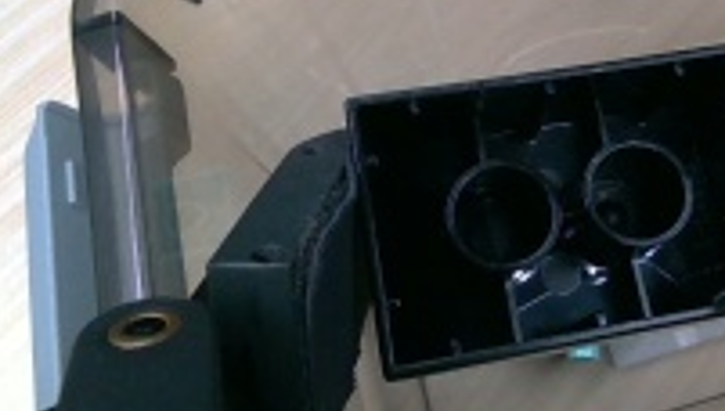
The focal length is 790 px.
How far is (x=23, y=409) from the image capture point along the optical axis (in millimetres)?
281

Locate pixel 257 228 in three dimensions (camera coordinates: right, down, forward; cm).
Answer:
(-1.0, 0.2, 8.2)

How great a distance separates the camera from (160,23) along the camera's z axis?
177 mm

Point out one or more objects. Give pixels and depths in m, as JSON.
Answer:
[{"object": "small brick", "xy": [557, 207], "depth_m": 0.089}]

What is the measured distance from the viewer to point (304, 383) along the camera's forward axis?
7.8cm

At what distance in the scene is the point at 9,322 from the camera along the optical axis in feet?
0.958

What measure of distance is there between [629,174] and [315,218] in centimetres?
4.0

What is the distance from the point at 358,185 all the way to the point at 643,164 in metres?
0.035

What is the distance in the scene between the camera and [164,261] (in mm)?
157

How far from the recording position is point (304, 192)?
0.089 m

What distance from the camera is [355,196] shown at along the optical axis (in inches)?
3.64

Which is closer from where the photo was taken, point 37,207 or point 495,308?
point 495,308

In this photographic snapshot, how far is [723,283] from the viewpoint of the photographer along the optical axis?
9.2cm

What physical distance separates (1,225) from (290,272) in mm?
260

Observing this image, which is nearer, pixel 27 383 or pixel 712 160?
pixel 712 160

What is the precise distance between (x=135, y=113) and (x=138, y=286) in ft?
0.117

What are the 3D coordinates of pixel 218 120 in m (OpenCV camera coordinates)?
(-0.034, -0.021, 0.198)
